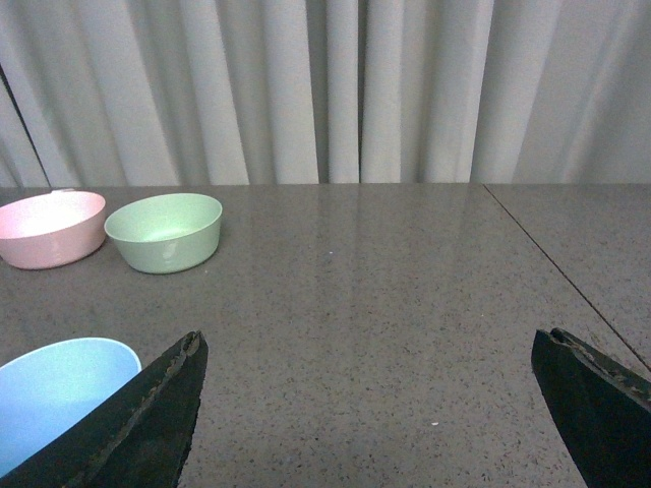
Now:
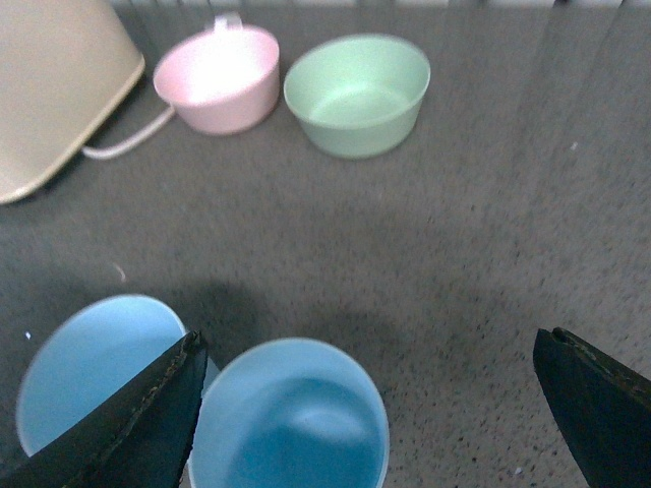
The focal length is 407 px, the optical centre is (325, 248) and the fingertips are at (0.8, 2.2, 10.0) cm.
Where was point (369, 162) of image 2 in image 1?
[179, 274]
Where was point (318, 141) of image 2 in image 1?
[135, 262]
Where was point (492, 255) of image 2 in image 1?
[272, 320]
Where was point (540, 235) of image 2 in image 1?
[307, 304]
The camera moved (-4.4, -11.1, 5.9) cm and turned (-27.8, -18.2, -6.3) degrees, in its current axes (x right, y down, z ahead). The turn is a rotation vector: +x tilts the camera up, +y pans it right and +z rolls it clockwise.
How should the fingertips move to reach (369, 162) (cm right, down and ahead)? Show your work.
In image 1: (179, 274)
Lens distortion: small
Without the rotation = (179, 274) rotated by (27.8, 18.2, 6.3) degrees = (318, 59)
Parallax in y = 59 - 162 = -103 px
Pixels from centre = 59 - 248 = -189 px
Depth = (focal length * move down - pixels from centre * move ahead) / parallax = (407 * (-11.1) - (-189) * 5.9) / (-103) = (-4517.7 - (-1115.1)) / (-103) = -3402.6 / (-103) = 33.0 cm
Right of the camera = (x - centre x) * depth / focal length = (369 - 325) * 33.0 / 407 = 3.6 cm
Down from the camera = (y - centre y) * depth / focal length = (162 - 248) * 33.0 / 407 = -7.0 cm
Offset = (right, down, depth) - fingertips = (3.6, -7.0, 33.0) - (0.8, 2.2, 10.0) = (2.8, -9.2, 23.0) cm
Is that point where the fingertips would close? no
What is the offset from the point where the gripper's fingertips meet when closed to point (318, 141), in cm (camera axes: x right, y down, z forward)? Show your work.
In image 1: (135, 262)
Lens distortion: small
Without the rotation = (135, 262) rotated by (27.8, 18.2, 6.3) degrees = (277, 43)
Parallax in y = 43 - 141 = -98 px
Pixels from centre = 43 - 248 = -205 px
Depth = (focal length * move down - pixels from centre * move ahead) / parallax = (407 * (-11.1) - (-205) * 5.9) / (-98) = (-4517.7 - (-1209.5)) / (-98) = -3308.2 / (-98) = 33.8 cm
Right of the camera = (x - centre x) * depth / focal length = (318 - 325) * 33.8 / 407 = -0.6 cm
Down from the camera = (y - centre y) * depth / focal length = (141 - 248) * 33.8 / 407 = -8.9 cm
Offset = (right, down, depth) - fingertips = (-0.6, -8.9, 33.8) - (0.8, 2.2, 10.0) = (-1.4, -11.1, 23.8) cm
Is that point where the fingertips would close? no
